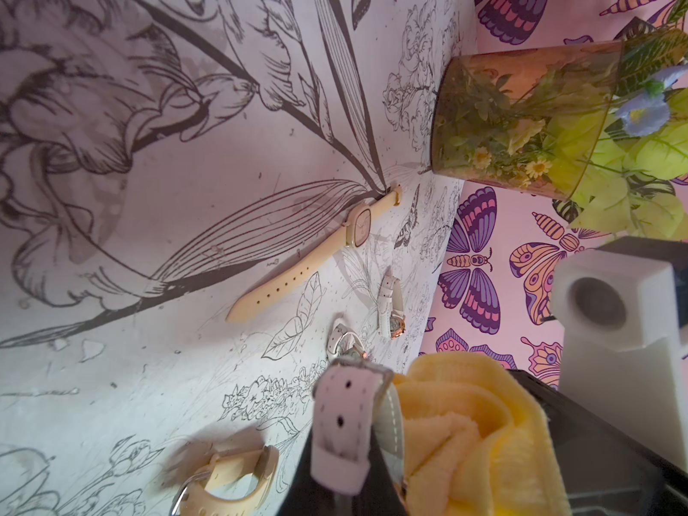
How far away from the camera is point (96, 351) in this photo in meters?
0.10

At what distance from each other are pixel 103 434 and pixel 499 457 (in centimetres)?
14.1

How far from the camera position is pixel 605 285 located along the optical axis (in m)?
0.12

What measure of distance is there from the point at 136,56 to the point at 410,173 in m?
0.29

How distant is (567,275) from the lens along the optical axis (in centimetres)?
12.8

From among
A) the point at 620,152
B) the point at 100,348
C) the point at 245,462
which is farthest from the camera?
the point at 620,152

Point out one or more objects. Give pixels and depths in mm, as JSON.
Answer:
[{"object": "bunched yellow cloth", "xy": [471, 429], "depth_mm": 104}]

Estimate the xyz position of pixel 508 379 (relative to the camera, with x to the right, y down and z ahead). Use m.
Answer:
(0.062, 0.043, 0.109)

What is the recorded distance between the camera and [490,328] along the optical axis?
697 mm

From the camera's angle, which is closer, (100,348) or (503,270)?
(100,348)

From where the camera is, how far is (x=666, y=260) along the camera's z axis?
0.11 meters

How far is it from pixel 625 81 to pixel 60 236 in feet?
1.37

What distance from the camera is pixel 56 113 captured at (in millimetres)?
77

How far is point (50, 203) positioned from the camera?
0.265ft

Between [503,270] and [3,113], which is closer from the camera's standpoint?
[3,113]

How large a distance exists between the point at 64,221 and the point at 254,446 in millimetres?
176

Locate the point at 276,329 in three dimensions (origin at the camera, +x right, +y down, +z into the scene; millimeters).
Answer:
(-44, 43, 187)

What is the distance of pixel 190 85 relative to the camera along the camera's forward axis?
4.11 inches
